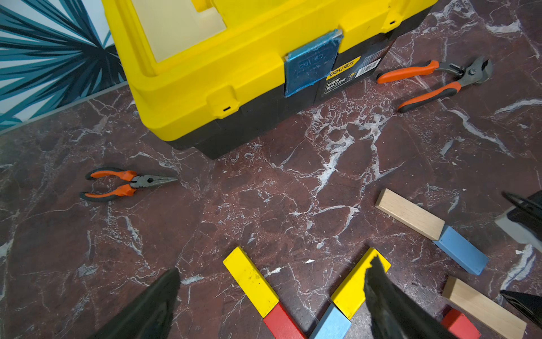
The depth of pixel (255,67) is 18 cm.
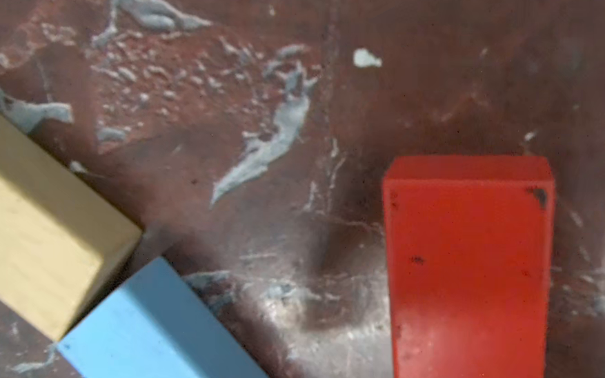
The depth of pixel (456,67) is 8 cm.
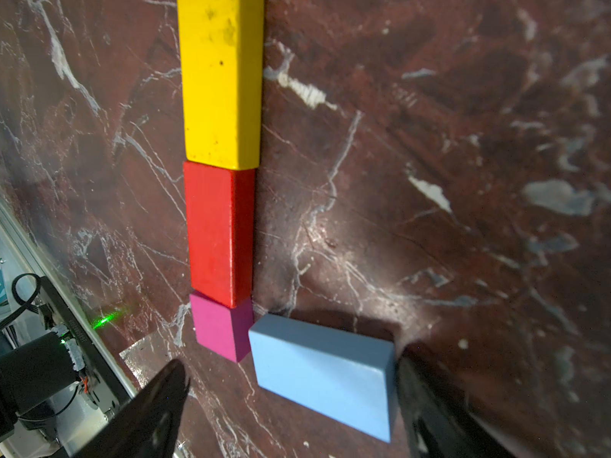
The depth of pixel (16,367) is 24 cm.
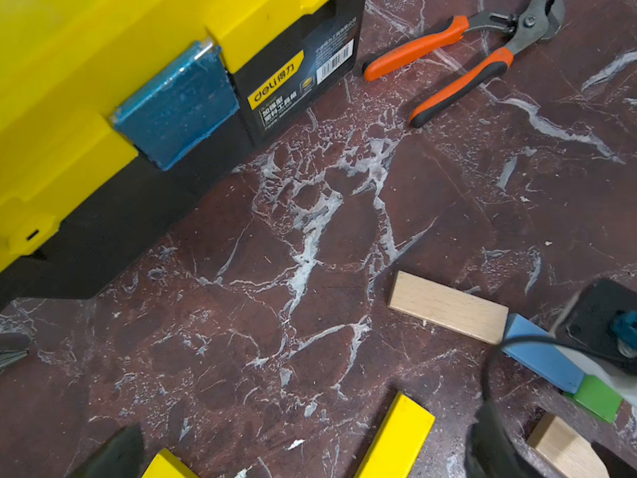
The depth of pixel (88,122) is 17 cm.
